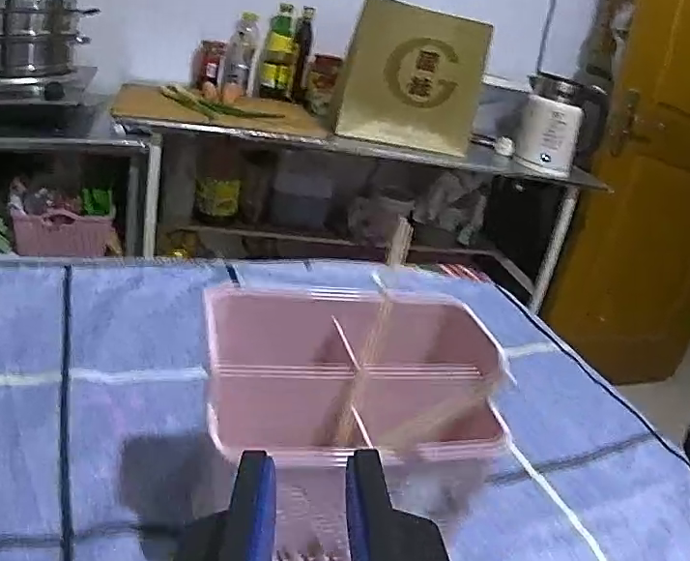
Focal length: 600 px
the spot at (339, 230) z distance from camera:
1.7 meters
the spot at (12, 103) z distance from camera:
1.0 meters
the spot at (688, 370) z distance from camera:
2.2 meters
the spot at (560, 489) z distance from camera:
0.4 meters
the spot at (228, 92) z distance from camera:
1.3 meters
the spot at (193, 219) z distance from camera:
1.5 meters
